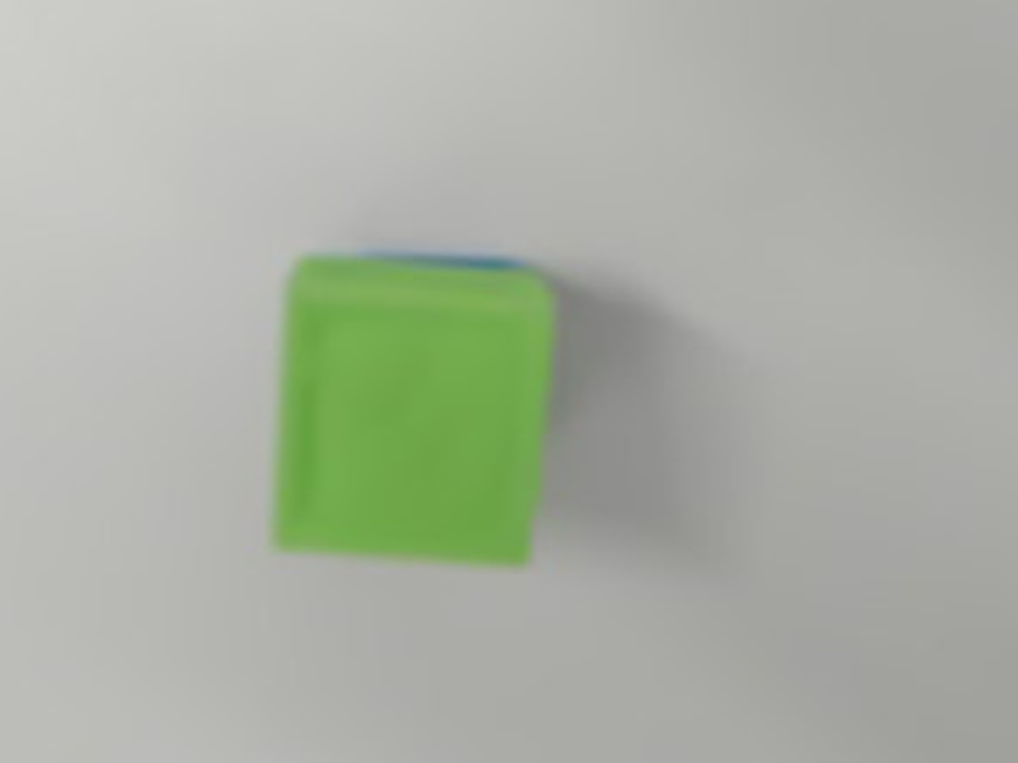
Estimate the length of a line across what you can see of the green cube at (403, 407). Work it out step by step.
Real size ≈ 5.2 cm
Opposite edges: (285, 400), (543, 417)
Size in the image = √((543 − 285)² + (417 − 400)²) = 259 px
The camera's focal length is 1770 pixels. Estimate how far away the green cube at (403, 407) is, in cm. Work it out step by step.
Depth = focal length × real size ÷ size in the image = 1770 × 5.2 ÷ 259 = 35.5 cm
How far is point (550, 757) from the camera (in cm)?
48.6
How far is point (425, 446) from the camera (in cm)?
35.9
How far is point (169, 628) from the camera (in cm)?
47.6
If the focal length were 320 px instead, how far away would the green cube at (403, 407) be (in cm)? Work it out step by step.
Depth = focal length × real size ÷ size in the image = 320 × 5.2 ÷ 259 = 6.4 cm
